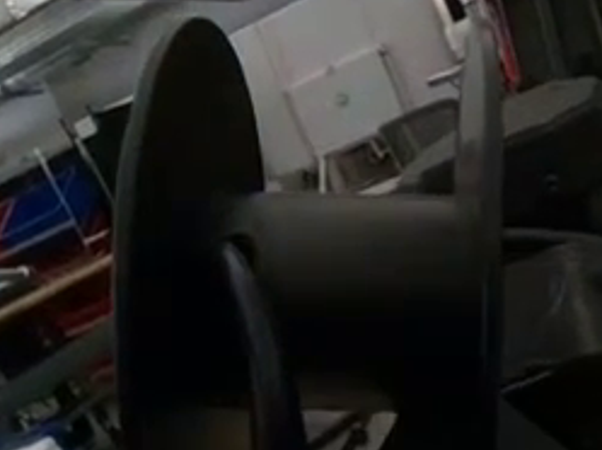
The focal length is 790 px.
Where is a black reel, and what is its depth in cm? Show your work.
Position in the image: (310, 301)
Endpoints: (116, 299), (498, 303)
Apparent size = √((498 - 116)² + (303 - 299)²) = 382 px
Actual size ≈ 4.7 cm
Depth = focal length × actual size / apparent size = 790 × 4.7 / 382 = 9.7 cm
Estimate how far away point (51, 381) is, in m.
3.451
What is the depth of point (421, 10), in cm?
448.7
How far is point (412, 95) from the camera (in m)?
4.619
